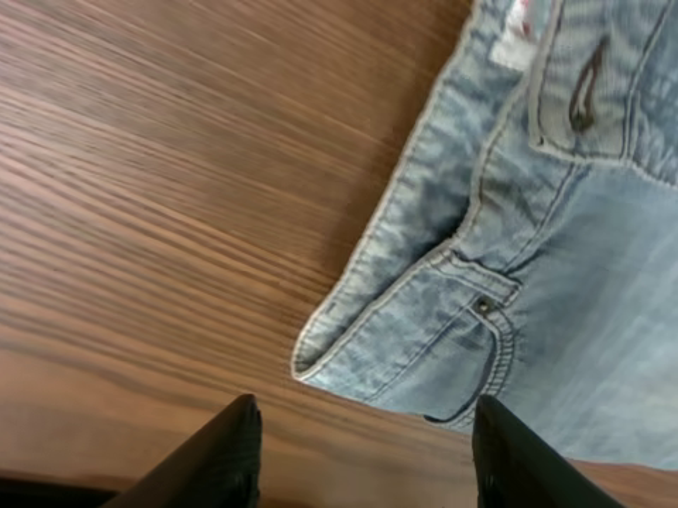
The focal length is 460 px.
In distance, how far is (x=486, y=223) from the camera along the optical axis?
0.202 metres

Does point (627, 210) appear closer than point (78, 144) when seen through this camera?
No

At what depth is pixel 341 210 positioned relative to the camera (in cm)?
19.3

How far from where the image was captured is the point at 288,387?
262 millimetres

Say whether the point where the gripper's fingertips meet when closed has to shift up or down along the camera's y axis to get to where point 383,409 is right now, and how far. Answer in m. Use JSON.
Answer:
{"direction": "down", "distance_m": 0.063}

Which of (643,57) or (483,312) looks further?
(483,312)

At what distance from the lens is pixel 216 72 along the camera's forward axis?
0.157 m

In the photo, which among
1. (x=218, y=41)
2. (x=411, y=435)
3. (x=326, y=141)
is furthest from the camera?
(x=411, y=435)

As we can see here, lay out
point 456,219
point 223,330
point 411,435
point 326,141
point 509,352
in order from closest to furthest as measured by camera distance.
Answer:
point 326,141 < point 456,219 < point 223,330 < point 509,352 < point 411,435

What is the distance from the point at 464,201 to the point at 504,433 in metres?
0.134

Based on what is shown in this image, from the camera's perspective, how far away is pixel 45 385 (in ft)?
0.805

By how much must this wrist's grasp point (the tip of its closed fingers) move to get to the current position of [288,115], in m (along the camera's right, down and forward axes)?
(-0.024, -0.084, 0.072)

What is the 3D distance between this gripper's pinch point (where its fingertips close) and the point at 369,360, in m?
0.144

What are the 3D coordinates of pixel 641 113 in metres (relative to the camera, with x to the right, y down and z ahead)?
(0.122, -0.057, 0.175)

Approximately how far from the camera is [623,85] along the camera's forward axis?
0.550 ft

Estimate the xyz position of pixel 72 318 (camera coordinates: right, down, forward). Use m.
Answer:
(-0.122, 0.030, 0.218)

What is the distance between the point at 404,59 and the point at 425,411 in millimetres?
204

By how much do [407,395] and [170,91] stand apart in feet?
0.642

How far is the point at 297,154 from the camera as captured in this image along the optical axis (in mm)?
177

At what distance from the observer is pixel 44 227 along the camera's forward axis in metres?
0.188

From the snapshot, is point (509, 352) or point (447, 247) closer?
point (447, 247)

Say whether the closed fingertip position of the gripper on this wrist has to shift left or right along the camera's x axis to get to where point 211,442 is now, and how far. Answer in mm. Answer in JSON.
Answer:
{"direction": "left", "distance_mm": 26}

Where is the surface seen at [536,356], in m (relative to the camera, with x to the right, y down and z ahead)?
(0.117, 0.061, 0.264)

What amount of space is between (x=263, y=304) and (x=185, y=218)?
0.184ft

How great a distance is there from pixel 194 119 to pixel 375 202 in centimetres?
7.6

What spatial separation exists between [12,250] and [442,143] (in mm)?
179

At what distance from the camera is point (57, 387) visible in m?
0.247
